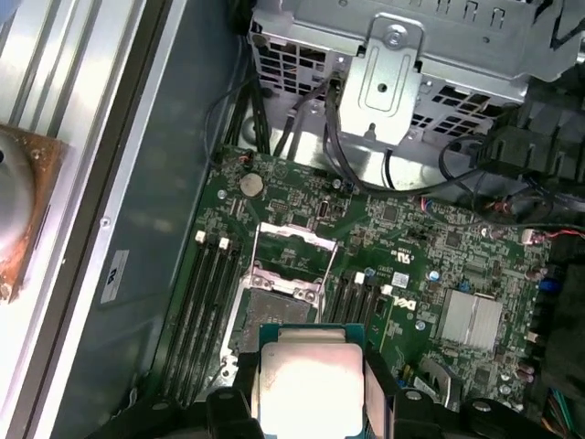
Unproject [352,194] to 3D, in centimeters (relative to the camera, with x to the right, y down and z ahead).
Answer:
(5.4, -2.5, 31.7)

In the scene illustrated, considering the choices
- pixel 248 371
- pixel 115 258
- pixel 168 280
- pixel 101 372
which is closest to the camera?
pixel 248 371

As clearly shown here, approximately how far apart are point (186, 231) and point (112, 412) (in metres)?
0.146

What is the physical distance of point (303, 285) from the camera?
0.999ft

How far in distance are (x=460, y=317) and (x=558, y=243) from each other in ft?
0.359

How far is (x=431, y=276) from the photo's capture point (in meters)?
0.308

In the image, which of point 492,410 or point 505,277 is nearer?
point 492,410

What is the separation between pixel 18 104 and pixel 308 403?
38.5cm

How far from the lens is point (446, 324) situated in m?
0.296

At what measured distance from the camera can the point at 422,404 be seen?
10.4 centimetres

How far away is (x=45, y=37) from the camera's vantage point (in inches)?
13.84

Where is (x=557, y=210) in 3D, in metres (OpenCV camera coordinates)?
(0.232, -0.011, 0.313)

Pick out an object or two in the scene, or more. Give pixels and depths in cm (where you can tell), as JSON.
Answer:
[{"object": "cpu cover", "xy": [294, 238]}, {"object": "drive cage", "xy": [384, 64], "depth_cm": 24.1}]

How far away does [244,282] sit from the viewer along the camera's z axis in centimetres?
30.9

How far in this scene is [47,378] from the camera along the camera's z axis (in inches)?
6.33

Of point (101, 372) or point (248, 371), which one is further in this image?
point (101, 372)

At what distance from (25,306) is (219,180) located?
0.708ft

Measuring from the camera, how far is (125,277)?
215 millimetres
